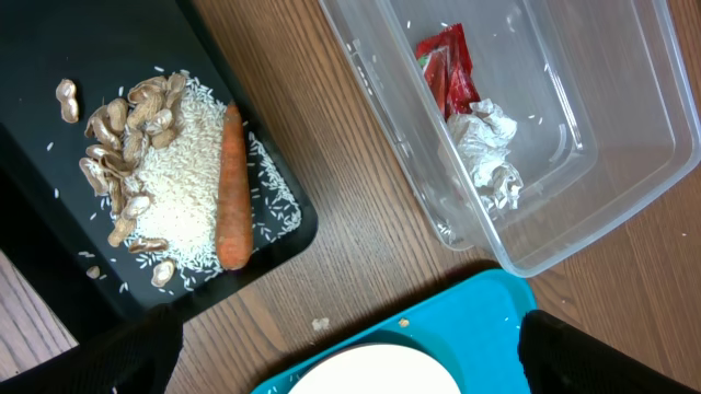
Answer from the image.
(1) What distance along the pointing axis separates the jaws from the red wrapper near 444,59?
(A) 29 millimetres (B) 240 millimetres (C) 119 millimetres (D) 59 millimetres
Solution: B
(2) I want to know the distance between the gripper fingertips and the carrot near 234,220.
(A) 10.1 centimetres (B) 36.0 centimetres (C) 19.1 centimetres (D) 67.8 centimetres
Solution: C
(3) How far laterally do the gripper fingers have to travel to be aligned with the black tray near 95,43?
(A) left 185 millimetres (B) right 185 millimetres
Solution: A
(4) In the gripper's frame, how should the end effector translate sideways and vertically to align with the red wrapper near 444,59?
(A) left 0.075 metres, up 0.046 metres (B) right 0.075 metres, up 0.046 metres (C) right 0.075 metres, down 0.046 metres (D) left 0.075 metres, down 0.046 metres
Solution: B
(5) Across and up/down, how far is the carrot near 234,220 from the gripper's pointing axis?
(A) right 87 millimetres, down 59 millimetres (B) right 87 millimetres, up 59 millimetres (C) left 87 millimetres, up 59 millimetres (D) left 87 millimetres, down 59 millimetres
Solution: D
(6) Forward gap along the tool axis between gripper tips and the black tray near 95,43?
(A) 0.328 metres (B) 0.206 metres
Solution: B
